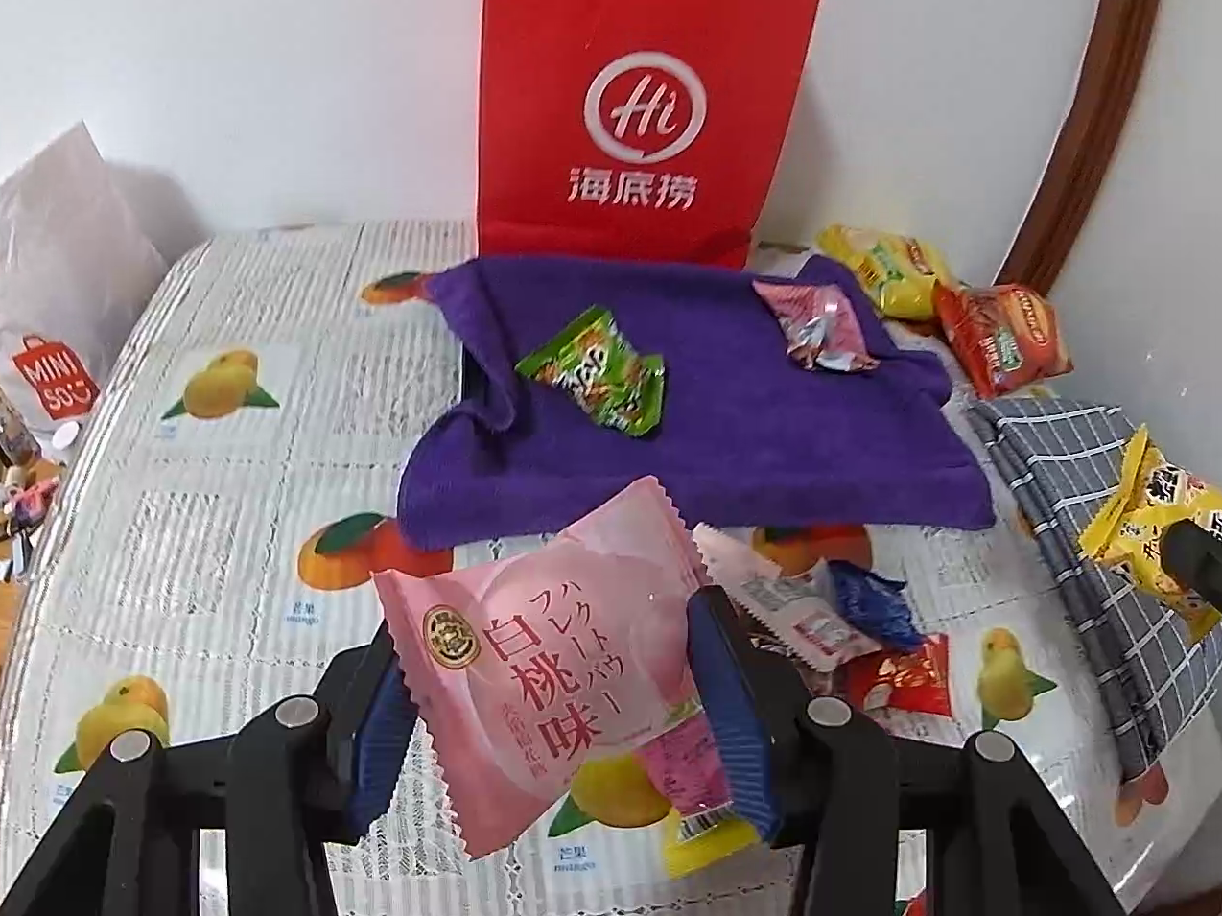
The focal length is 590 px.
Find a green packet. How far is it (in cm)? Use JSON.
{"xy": [589, 360], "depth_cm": 33.7}
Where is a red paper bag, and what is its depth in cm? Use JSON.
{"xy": [637, 74], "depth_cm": 33.1}
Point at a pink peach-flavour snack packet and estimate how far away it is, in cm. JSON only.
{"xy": [552, 659], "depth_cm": 10.2}
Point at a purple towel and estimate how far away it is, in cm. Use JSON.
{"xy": [760, 437], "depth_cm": 36.8}
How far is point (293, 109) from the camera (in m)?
0.418
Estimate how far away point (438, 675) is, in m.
0.092
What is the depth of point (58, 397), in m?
0.416
